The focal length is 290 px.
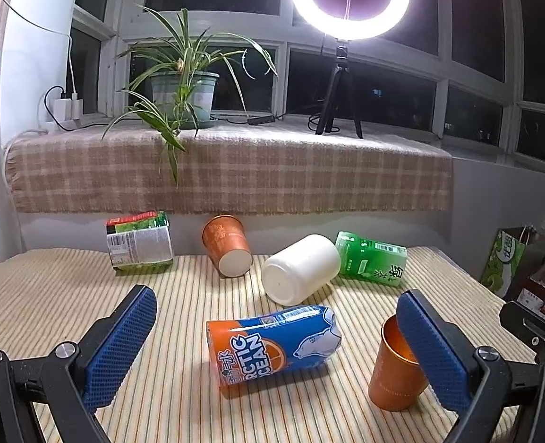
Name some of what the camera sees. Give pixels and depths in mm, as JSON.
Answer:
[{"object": "white cup", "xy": [302, 270], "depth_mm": 355}, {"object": "green bottle", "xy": [372, 258], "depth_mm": 421}, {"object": "table", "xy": [37, 287], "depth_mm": 327}, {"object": "green-labelled can", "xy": [139, 247], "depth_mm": 386}]

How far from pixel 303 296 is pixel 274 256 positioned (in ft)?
0.210

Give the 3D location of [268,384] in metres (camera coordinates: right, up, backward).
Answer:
(-0.004, -0.163, -0.259)

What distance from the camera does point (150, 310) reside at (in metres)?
0.103

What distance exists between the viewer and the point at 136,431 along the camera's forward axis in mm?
184

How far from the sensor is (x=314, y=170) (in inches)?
19.75

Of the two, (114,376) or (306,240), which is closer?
(114,376)

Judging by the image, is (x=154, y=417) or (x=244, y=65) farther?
(x=244, y=65)

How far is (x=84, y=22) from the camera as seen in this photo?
611 millimetres

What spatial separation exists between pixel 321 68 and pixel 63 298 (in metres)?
1.267

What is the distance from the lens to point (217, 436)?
197mm

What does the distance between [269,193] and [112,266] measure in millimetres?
295

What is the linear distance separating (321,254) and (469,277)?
307mm

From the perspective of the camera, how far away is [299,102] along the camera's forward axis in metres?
1.206

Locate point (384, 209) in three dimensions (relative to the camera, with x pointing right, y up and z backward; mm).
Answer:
(229, 23, -563)

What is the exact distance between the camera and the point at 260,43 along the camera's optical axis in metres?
1.063

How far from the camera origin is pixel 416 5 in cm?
109.6

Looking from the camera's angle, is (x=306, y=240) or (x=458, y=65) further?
(x=458, y=65)
